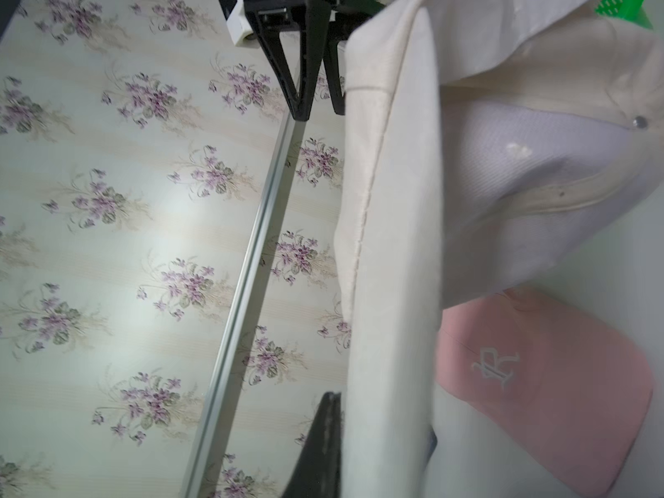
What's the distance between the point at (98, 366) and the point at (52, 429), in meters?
0.107 m.
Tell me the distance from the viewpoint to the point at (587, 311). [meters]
0.295 m.
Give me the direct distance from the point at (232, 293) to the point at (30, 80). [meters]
0.550 m.
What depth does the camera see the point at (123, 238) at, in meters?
0.585 m.
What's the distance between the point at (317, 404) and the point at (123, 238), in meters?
0.513 m.
